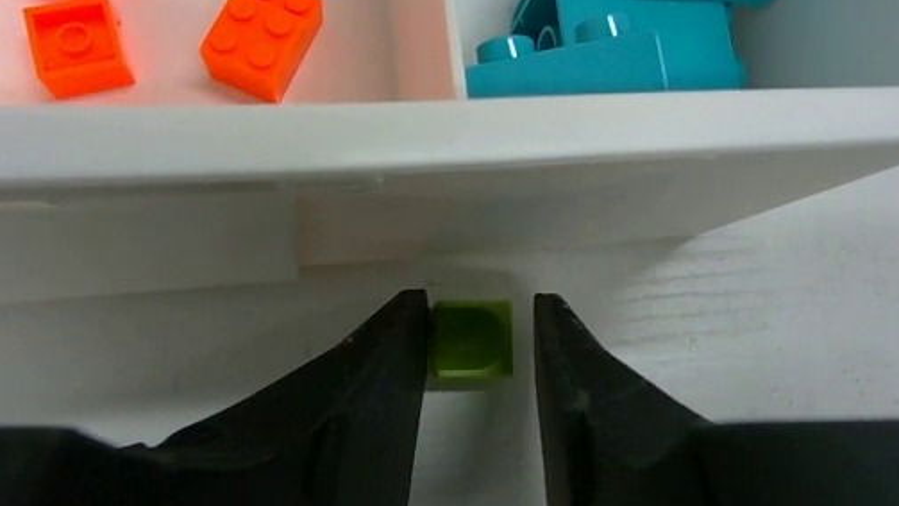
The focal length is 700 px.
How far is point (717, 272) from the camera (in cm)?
17.3
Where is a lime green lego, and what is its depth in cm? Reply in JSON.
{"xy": [470, 347], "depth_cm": 14.4}
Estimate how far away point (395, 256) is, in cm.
14.8
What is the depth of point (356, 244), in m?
0.127
